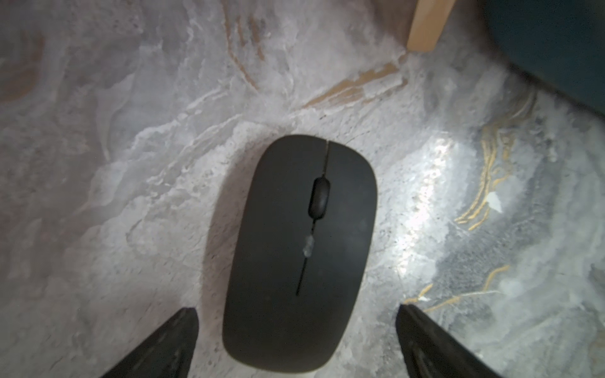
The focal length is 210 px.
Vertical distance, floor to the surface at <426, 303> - 0 in
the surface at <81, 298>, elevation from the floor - 0 in
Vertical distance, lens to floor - 4 in
